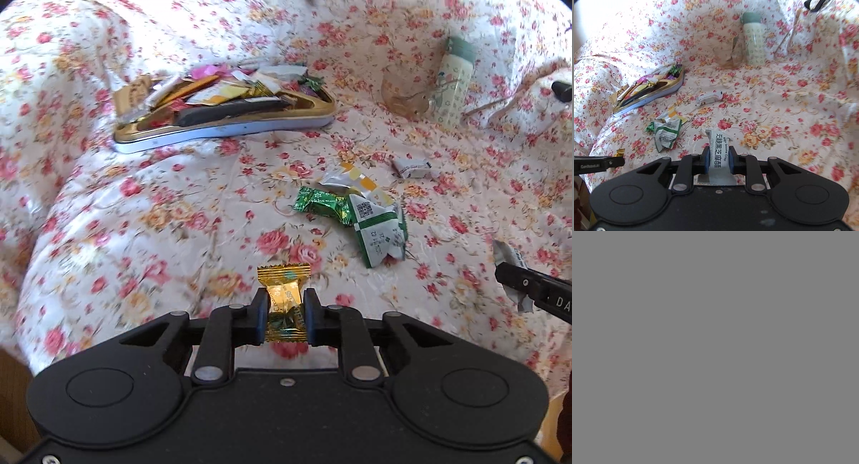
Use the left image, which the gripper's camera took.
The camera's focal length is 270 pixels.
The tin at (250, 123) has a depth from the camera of 30 centimeters.
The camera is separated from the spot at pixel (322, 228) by 25 centimeters.
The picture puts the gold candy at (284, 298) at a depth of 14 centimeters.
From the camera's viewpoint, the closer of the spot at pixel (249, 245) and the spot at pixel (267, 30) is the spot at pixel (249, 245).
